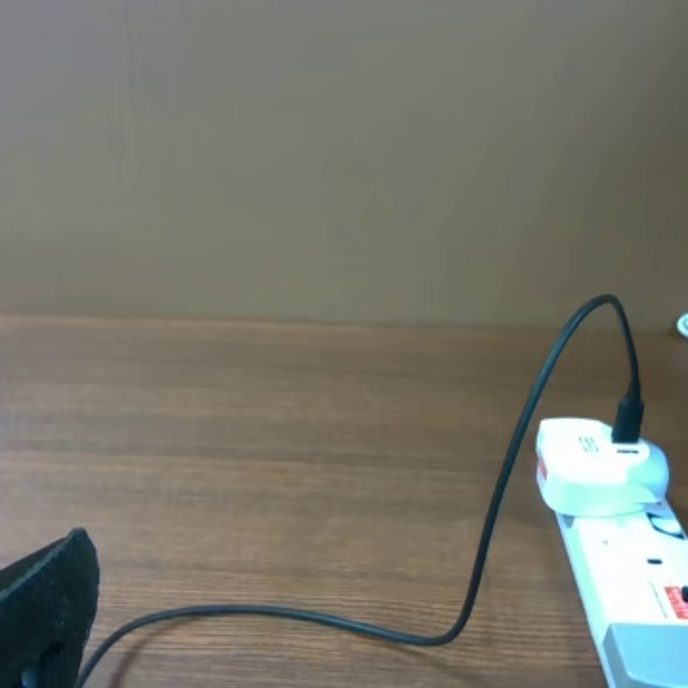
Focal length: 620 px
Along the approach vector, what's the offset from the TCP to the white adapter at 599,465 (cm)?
Roughly 21 cm ahead of the tips.
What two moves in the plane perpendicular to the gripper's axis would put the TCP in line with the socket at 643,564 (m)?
Aligning the claw with the socket at 643,564 in the gripper's frame takes 0.13 m right and 0.16 m down.
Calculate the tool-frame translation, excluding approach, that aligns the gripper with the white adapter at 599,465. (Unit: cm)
It's 11 cm right and 13 cm down in the gripper's frame.
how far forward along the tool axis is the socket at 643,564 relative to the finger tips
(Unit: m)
The socket at 643,564 is 0.17 m ahead.
